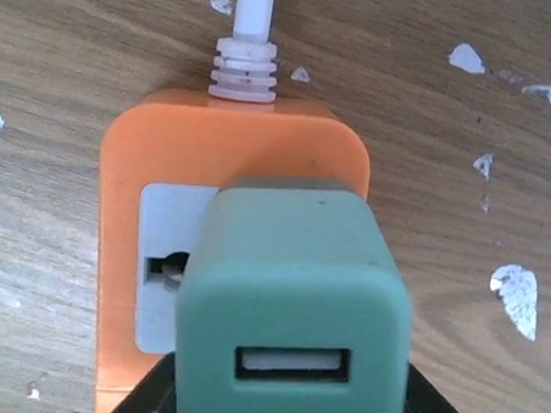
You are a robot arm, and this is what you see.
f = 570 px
I'd like the distance from the camera to the surface at x=394, y=202.
Approximately 13.7 centimeters.

How far would I have to move to get from the surface at x=430, y=33 to the surface at x=404, y=199 in a straight line?
Approximately 3.9 centimeters.

Camera distance of the surface at x=404, y=199?
Approximately 13.6 centimeters.

how far away is the surface at x=541, y=95 from the camera in this shot
Approximately 13.2 centimeters.

Determine the distance from the surface at x=394, y=202 to the surface at x=94, y=228.
Approximately 7.2 centimeters.

What's the distance to the surface at x=94, y=228 from the camera position?
Approximately 13.3 centimeters.

